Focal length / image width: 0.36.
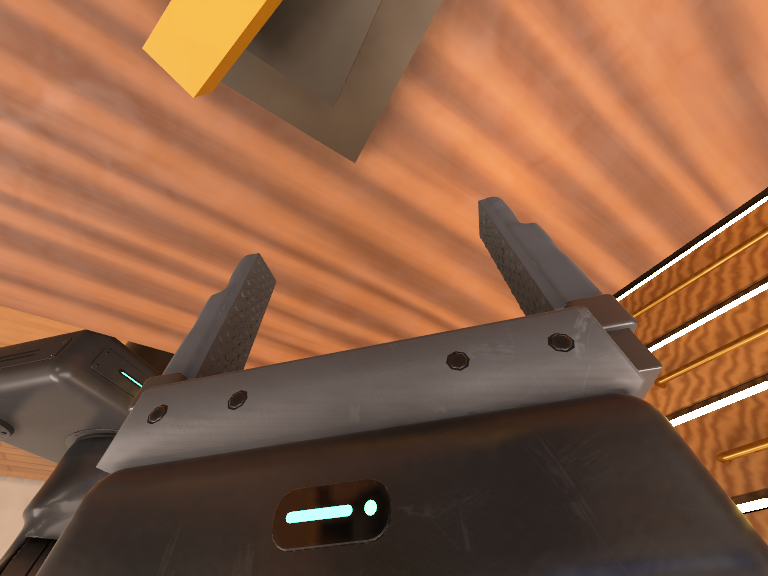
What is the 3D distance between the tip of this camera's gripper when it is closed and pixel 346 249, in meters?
0.17

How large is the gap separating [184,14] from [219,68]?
14 mm

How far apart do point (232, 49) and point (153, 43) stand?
22 mm

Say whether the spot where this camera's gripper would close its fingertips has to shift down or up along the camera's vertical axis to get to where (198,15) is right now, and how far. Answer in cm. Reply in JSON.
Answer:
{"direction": "up", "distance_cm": 5.5}

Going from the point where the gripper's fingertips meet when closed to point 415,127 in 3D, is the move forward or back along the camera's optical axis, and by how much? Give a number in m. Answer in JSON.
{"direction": "forward", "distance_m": 0.092}

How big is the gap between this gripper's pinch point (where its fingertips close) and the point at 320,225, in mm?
161

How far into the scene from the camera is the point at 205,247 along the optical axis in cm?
31.0

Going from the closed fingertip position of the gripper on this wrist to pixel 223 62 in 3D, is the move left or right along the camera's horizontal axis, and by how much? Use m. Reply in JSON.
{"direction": "left", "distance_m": 0.043}

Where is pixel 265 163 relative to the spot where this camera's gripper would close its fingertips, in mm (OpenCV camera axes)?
(-95, -85, 106)

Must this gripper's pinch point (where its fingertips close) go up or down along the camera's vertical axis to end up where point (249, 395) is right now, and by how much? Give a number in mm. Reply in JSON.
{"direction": "down", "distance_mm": 47}

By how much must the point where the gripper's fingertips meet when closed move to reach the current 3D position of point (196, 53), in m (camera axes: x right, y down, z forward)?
(-0.049, -0.048, -0.063)

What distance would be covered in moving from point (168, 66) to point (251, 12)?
31 millimetres

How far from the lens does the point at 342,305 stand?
0.37 metres

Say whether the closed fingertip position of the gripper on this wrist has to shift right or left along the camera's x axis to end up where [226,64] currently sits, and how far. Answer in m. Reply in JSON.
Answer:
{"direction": "left", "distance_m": 0.044}

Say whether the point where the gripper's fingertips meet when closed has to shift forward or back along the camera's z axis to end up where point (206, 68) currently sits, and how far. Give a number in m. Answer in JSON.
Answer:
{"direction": "back", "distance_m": 0.060}

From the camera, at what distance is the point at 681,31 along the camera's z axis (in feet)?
0.69

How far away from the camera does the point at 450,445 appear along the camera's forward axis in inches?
1.96

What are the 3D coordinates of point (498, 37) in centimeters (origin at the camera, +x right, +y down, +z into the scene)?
(8.1, -17.6, 21.0)

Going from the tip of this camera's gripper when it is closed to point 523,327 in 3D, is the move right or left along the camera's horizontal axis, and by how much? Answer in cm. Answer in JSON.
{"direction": "right", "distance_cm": 3.8}

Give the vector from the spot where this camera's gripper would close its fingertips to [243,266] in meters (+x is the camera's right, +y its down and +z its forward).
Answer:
(-0.060, 0.012, -0.009)
